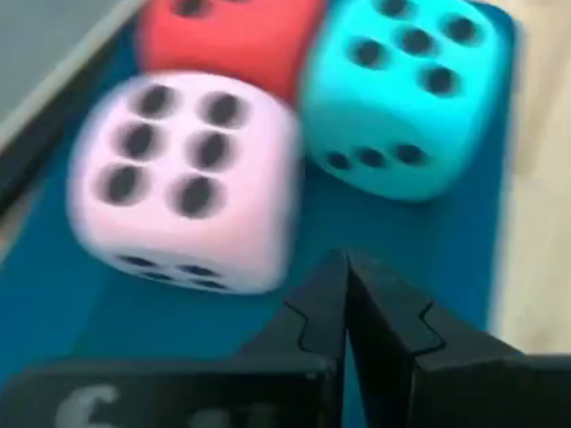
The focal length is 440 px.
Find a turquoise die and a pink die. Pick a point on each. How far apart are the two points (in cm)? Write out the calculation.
Turquoise die: at (406, 67), depth: about 18.7 cm
Pink die: at (183, 190), depth: about 16.3 cm
Offset in the image plane: about 10.2 cm
Depth offset = 18.7 - 16.3 = 2.4 cm
Total distance = sqrt(offset in the image plane^2 + depth offset^2) = sqrt(10.2^2 + 2.4^2) = 10.5 cm
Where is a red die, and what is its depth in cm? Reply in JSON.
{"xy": [238, 4], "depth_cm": 20.0}
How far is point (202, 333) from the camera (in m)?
0.22
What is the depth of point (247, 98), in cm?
18.1
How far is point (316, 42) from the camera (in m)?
0.20
